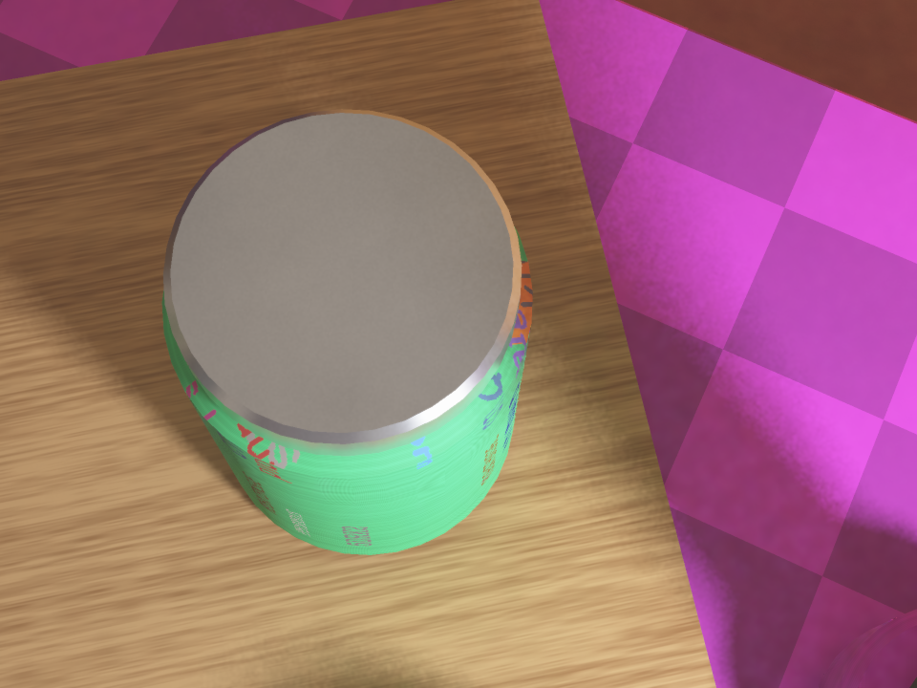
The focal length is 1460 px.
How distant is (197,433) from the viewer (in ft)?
1.468

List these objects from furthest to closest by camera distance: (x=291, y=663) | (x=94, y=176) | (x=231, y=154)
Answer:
1. (x=94, y=176)
2. (x=291, y=663)
3. (x=231, y=154)

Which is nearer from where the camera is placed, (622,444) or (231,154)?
(231,154)

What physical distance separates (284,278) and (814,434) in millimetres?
197

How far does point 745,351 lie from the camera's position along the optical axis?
0.458 meters

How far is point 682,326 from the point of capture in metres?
0.461

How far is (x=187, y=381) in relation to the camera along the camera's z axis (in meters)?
0.340

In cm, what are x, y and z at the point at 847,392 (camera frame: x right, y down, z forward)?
(12.1, 1.5, 45.4)

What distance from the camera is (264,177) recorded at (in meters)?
0.337

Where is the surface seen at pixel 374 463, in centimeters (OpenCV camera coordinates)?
(-1.9, 2.7, 33.4)

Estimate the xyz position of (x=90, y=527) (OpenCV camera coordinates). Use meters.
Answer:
(-0.111, 0.055, 0.438)

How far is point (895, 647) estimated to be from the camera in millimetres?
395

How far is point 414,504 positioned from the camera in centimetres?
37.5

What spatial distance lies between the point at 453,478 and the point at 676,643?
10.3 centimetres

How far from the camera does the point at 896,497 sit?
44.4cm

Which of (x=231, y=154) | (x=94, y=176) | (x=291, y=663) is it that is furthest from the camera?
(x=94, y=176)

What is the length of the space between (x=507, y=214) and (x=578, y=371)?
0.418ft

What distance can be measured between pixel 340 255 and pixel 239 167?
3.2 cm

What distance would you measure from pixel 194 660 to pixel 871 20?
63.2 cm

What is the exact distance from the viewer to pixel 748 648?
0.429 meters

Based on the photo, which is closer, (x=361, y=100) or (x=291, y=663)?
(x=291, y=663)

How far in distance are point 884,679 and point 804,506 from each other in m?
0.065

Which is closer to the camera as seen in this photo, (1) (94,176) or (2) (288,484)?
(2) (288,484)
